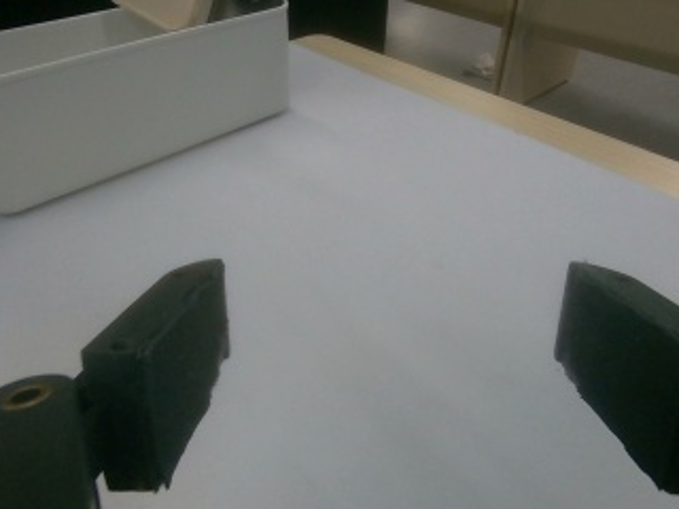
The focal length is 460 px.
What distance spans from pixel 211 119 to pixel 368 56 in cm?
31.1

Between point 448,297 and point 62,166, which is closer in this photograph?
point 448,297

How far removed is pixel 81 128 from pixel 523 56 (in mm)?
1855

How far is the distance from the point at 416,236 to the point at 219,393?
0.16 m

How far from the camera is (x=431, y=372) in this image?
23.0 cm

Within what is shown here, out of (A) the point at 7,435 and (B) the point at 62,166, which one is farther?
(B) the point at 62,166

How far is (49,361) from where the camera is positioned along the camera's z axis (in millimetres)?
243

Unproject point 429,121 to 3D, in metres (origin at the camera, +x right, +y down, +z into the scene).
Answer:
(0.084, -0.123, 0.425)

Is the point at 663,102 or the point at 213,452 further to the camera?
the point at 663,102

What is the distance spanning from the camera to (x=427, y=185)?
1.152ft

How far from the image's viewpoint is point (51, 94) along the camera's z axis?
305mm

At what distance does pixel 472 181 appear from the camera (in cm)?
35.3

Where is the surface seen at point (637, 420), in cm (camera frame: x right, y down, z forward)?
(4.8, 2.7, 7.2)

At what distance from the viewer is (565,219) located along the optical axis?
1.038 ft

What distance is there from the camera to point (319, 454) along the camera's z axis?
200 mm

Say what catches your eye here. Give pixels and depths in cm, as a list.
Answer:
- bin (102, 117): 33.3 cm

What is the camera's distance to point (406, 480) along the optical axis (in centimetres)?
19.2

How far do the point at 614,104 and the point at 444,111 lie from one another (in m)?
1.94
